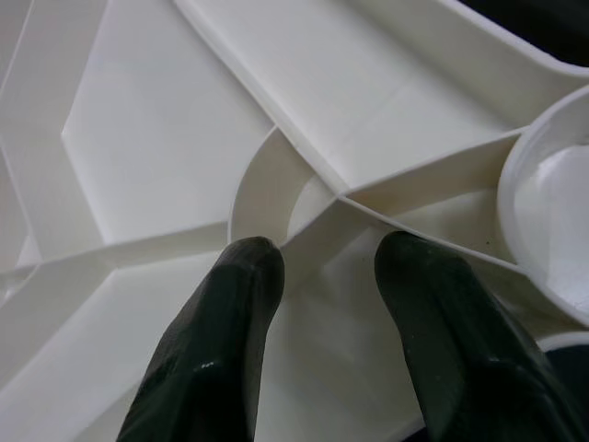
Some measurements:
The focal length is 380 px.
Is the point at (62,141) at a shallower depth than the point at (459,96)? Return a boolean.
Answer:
false
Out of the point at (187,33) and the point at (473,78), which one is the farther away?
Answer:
the point at (187,33)
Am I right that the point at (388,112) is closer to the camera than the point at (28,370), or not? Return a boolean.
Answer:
true
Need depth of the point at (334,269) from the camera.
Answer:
121 mm
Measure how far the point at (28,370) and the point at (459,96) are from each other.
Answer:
208 mm
